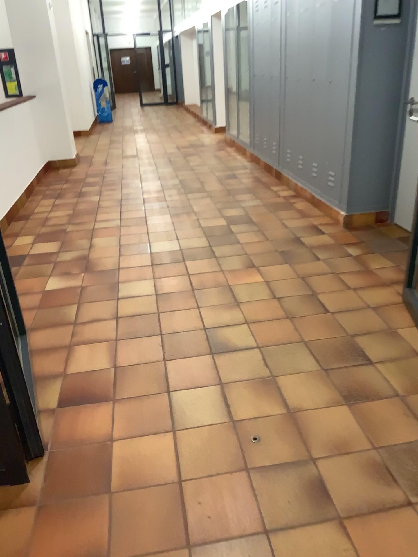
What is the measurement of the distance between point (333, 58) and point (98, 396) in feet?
11.0

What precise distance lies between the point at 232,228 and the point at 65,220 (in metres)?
1.68

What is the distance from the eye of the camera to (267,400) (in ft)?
6.66

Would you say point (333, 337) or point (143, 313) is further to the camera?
point (143, 313)

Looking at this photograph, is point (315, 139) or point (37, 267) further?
point (315, 139)

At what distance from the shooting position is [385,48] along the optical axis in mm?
3527

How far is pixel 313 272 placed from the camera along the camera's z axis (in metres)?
3.22

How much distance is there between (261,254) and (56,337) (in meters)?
1.65

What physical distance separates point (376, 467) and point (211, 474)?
596mm

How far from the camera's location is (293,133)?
16.0ft

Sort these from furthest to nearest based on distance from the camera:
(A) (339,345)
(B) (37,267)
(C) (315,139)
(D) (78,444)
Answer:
(C) (315,139) > (B) (37,267) > (A) (339,345) > (D) (78,444)

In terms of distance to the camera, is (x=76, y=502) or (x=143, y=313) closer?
(x=76, y=502)

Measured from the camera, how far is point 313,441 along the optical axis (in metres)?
1.80

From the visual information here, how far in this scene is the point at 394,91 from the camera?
3.67 m

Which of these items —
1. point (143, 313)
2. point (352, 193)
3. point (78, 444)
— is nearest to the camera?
point (78, 444)

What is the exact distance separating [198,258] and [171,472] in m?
2.00

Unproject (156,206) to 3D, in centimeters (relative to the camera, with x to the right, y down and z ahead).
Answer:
(-53, -68, 480)

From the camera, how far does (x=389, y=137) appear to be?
3809 mm

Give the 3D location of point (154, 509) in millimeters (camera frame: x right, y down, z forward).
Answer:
(-180, 798, 1567)

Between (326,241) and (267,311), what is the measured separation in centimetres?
125

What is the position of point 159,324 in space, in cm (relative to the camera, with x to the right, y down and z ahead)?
(-28, 30, 266)

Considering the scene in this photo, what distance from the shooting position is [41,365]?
2.36 metres

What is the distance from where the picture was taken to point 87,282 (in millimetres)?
3215
